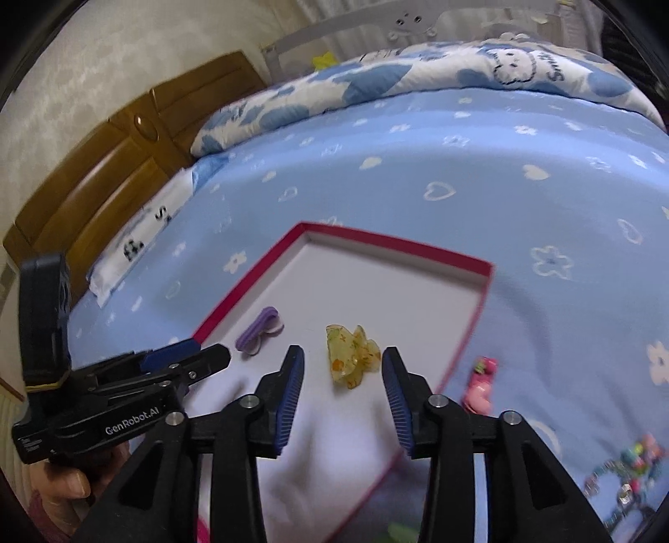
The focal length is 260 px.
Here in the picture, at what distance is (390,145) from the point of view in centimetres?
38.9

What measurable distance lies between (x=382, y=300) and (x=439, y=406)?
0.143 m

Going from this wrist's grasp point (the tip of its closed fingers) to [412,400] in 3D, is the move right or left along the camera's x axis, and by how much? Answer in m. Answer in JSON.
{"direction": "right", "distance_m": 0.022}

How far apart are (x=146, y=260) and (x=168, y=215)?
8.16 inches

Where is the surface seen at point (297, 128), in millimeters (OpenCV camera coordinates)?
(-134, -510, 711)

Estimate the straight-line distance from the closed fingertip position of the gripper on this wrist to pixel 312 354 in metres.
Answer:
0.076

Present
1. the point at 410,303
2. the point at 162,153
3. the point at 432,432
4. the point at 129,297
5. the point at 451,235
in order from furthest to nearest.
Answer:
the point at 162,153, the point at 129,297, the point at 451,235, the point at 410,303, the point at 432,432

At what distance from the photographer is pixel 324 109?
71.8 centimetres

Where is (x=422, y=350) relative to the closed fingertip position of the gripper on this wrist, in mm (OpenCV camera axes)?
(57, 8, 40)

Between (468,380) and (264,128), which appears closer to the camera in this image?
(468,380)

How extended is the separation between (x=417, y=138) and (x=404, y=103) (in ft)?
0.929

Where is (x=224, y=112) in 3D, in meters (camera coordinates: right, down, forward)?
(-0.568, -0.861, 0.965)

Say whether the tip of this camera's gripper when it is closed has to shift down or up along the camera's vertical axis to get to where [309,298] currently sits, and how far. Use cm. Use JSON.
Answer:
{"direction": "up", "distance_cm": 2.6}

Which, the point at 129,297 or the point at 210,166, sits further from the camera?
the point at 210,166

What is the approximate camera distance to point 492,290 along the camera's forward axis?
175 millimetres

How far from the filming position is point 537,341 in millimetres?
136

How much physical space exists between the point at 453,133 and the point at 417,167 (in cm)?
13.5

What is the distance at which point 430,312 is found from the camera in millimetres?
185

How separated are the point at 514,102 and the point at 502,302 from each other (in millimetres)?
578

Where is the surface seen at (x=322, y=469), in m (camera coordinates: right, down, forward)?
(-0.011, 0.119, 0.137)

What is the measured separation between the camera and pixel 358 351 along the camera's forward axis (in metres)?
0.166

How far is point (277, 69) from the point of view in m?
1.203

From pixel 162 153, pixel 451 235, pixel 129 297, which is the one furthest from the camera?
pixel 162 153

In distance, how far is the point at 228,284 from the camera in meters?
0.312

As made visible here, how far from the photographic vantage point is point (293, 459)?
147 mm

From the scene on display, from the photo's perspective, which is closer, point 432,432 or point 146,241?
point 432,432

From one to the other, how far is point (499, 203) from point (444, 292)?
0.131 m
